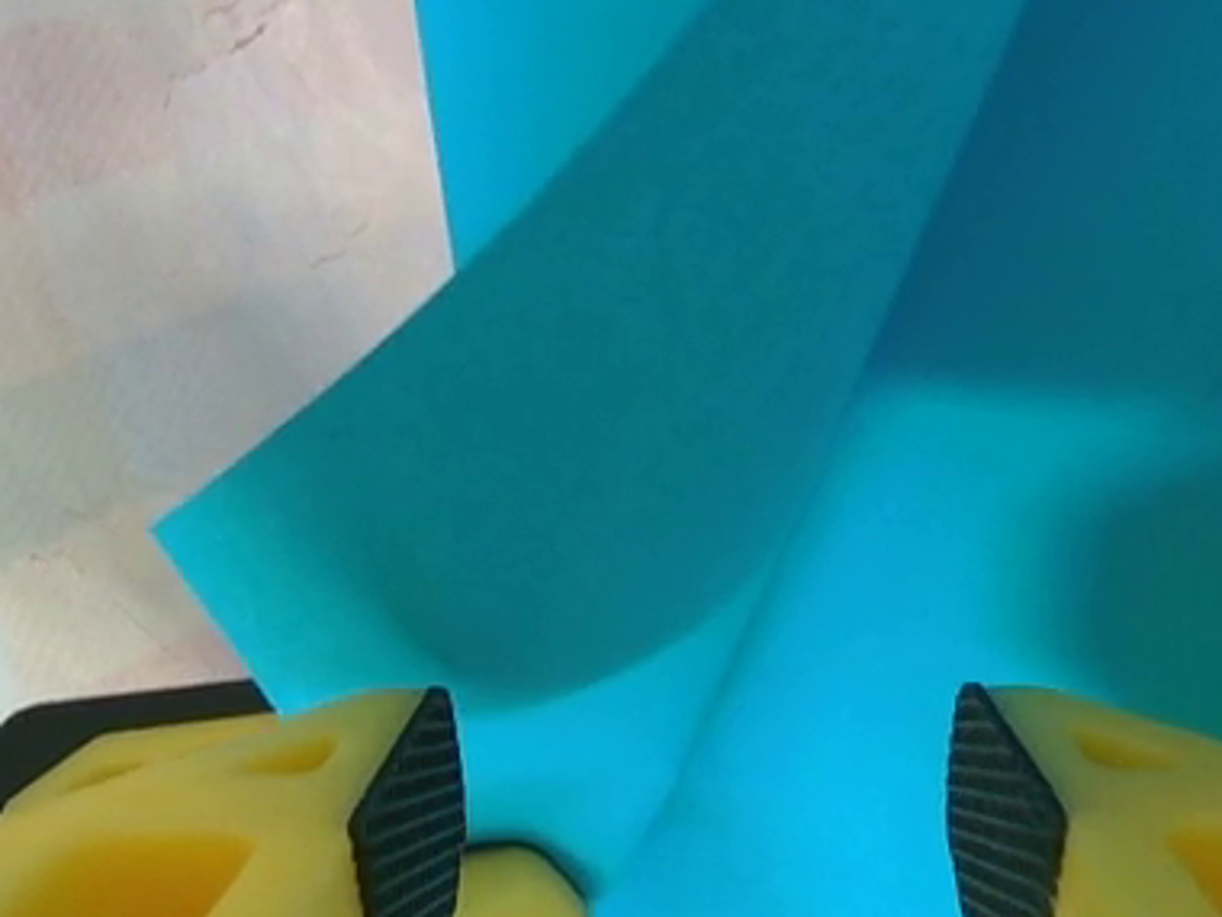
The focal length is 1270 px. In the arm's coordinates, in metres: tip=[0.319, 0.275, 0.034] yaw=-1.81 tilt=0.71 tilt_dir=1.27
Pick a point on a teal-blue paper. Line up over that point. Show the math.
Teal-blue paper: pixel (1217, 429)
Spot straight below the gripper: (869, 605)
Gap right in the picture: about 0.026 m
Gap up in the picture: about 0.026 m
Picture right, in the arm's axes = (cos(yaw), sin(yaw)) = (cos(-1.81), sin(-1.81)) = (-0.237, -0.972)
Picture up, in the arm's axes = (-sin(yaw), cos(yaw)) = (0.972, -0.237)
Move = gap right * picture right + gap up * picture up = 0.026 * (-0.237, -0.972) + 0.026 * (0.972, -0.237) = (0.019, -0.031) m
Target = tip + move = (0.319, 0.275) + (0.019, -0.031) = (0.338, 0.244) m
Length of the move = sqrt(0.019^2 + (-0.031)^2) = 0.036 m
Lined up before moving (within 0.02 m)? 0.036 >= 0.02, so no
